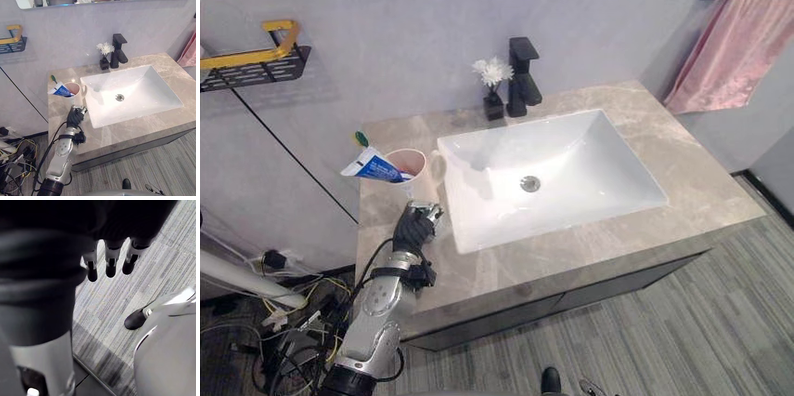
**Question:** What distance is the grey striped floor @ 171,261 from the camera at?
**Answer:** approximately 57 centimetres

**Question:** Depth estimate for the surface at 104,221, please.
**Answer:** approximately 6 centimetres

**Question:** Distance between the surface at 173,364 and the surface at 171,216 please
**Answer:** approximately 72 centimetres

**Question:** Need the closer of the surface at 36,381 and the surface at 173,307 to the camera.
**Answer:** the surface at 36,381

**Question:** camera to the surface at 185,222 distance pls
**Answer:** approximately 57 centimetres

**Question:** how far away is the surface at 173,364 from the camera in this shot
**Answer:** approximately 10 centimetres

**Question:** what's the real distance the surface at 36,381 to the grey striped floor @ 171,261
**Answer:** approximately 66 centimetres

